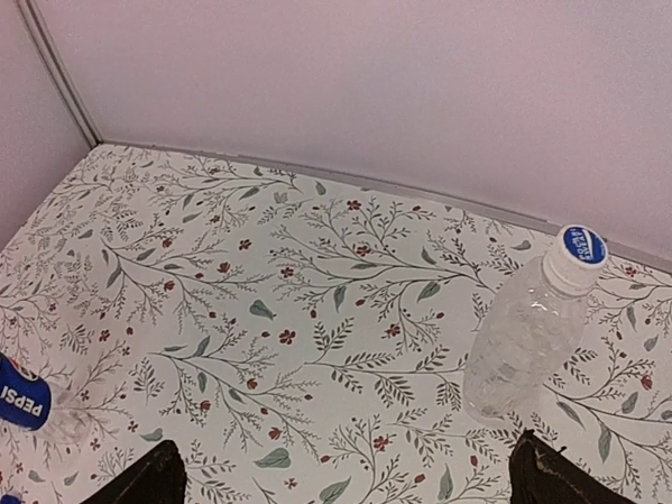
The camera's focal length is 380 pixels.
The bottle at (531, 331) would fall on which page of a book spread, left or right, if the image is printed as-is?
right
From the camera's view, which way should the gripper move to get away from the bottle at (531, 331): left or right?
left
